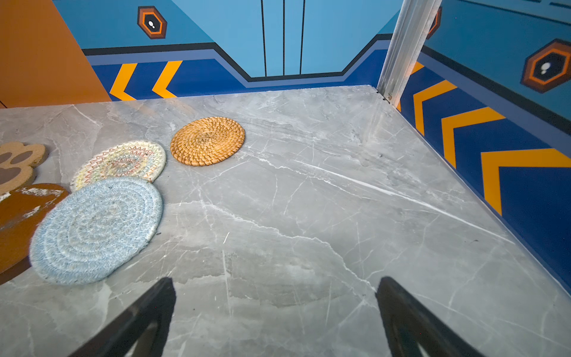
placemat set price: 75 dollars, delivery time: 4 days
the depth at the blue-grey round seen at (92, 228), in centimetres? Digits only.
19.7

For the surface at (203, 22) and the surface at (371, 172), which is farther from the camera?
surface at (203, 22)

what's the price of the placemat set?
75 dollars

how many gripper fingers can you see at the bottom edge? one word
two

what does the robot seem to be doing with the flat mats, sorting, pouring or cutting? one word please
sorting

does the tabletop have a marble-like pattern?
yes, it's grey with pale marble-like veins.

